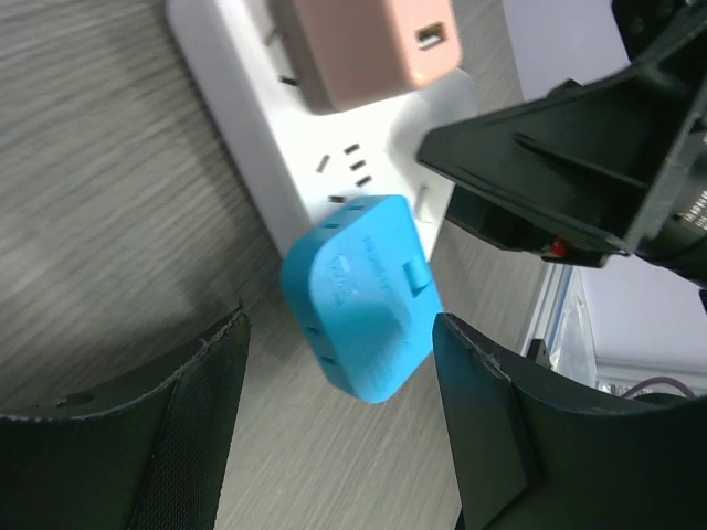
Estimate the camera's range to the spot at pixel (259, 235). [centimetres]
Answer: 17 cm.
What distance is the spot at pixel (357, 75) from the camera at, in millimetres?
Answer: I'd say 120 mm.
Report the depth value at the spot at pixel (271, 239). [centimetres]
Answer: Its depth is about 17 cm.
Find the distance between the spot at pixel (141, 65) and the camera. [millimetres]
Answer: 132 mm from the camera.
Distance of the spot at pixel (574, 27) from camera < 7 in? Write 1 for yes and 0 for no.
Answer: 0
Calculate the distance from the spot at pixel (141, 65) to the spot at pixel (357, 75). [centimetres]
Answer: Roughly 7 cm.
